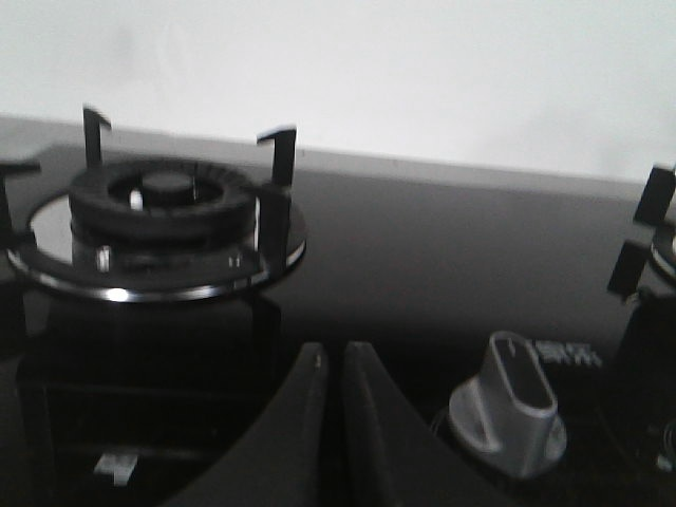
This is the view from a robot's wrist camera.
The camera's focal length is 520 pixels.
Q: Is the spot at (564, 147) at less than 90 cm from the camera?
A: Yes.
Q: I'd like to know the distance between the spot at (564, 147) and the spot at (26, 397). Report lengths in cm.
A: Approx. 56.5 cm.
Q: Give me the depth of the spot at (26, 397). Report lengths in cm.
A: Approx. 19.8 cm.
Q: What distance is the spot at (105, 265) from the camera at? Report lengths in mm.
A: Approx. 273 mm.
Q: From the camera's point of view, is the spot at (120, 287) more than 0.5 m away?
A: No.
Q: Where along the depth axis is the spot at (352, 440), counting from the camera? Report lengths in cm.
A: Approx. 9.2 cm.
